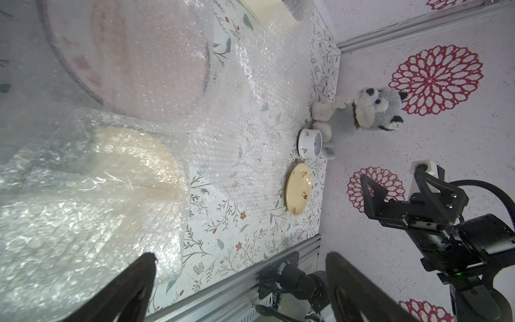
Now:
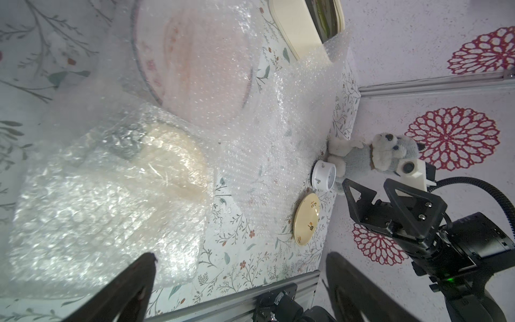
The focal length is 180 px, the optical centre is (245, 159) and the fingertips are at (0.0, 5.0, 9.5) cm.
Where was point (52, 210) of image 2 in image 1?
[1, 243]
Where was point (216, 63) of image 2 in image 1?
[161, 46]
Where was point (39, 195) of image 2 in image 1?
out of view
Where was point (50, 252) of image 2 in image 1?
[10, 284]
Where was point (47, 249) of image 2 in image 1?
[7, 282]
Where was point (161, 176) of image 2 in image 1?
[123, 181]
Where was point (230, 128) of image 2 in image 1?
[192, 116]
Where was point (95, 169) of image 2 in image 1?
[40, 191]
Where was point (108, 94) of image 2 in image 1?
[31, 106]
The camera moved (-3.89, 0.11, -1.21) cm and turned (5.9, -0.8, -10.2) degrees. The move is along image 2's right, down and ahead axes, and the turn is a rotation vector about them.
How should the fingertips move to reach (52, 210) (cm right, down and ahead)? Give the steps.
Match in image 1: (1, 243)
Lens distortion: small
Corrected for the turn = (1, 243) rotated by (-5.9, 0.8, 10.2) degrees = (-15, 218)
Shift in x = -15 - 52 = -67 px
Pixels from centre = -15 - 245 = -260 px
Depth = (focal length · move right - pixels from centre · move ahead) / shift = (180 · (-3.89) - (-260) · (-1.21)) / (-67) = (-700.2 - 314.6) / (-67) = -1014.8 / (-67) = 15.1 cm
Right of the camera ≈ -16.2 cm
Down from the camera ≈ 4.0 cm
From the fingertips = (right, down, depth) - fingertips = (-16.2, 4.0, 15.1) - (0.0, 5.0, 9.5) = (-16.2, -1.0, 5.6) cm
Between the fingers? no
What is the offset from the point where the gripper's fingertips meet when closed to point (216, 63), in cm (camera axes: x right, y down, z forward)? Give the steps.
Match in image 1: (161, 46)
Lens distortion: small
Corrected for the turn = (161, 46) rotated by (-5.9, 0.8, 10.2) degrees = (187, 59)
Shift in x = 187 - 216 = -29 px
Pixels from centre = 187 - 245 = -58 px
Depth = (focal length · move right - pixels from centre · move ahead) / shift = (180 · (-3.89) - (-58) · (-1.21)) / (-29) = (-700.2 - 70.18) / (-29) = -770.38 / (-29) = 26.6 cm
Right of the camera ≈ -4.3 cm
Down from the camera ≈ -13.3 cm
From the fingertips = (right, down, depth) - fingertips = (-4.3, -13.3, 26.6) - (0.0, 5.0, 9.5) = (-4.3, -18.3, 17.1) cm
Between the fingers? no
